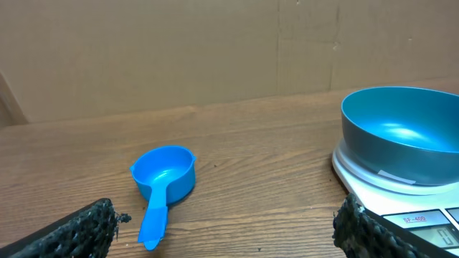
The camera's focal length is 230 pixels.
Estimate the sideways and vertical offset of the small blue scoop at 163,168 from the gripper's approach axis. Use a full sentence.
In the end effector's frame, pointing the fingers straight at the small blue scoop at 163,168 calls for a shift of 10.7 cm left and 14.6 cm down.
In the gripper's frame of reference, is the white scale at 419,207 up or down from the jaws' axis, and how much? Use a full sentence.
In the tool frame, the vertical correction needed to align with the white scale at 419,207 is 12.0 cm down.
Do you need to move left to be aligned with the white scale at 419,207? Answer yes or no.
No
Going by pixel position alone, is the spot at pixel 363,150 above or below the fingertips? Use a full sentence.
In the photo, the spot at pixel 363,150 is above the fingertips.
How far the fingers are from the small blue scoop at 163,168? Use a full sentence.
From the end effector fingertips to the small blue scoop at 163,168 it is 29.5 cm.
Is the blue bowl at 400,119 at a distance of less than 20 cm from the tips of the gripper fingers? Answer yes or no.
No
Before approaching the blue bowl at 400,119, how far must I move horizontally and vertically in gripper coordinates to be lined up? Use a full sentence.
To line the gripper up with the blue bowl at 400,119 in its own frame, it should move 26.1 cm right and 6.9 cm down.
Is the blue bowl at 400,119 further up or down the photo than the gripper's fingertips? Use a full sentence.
In the photo, the blue bowl at 400,119 appears further up.
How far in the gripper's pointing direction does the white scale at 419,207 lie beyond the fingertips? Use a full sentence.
Projected onto the approach axis, the distance from the fingertips to the white scale at 419,207 comes to 12.4 cm.
